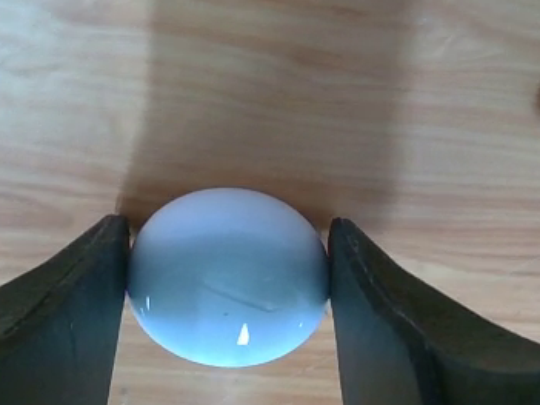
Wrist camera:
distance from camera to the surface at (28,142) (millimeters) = 138
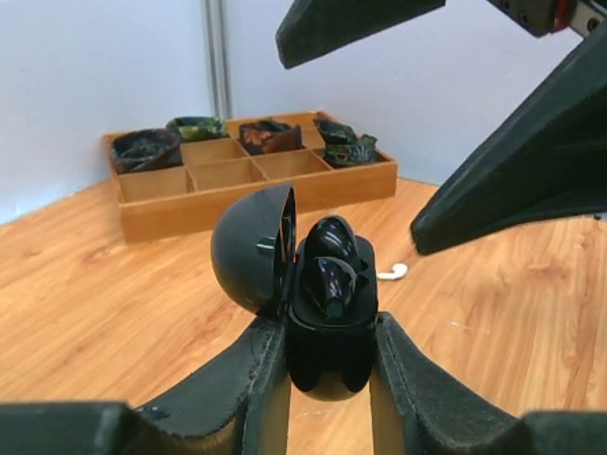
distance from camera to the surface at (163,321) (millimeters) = 484
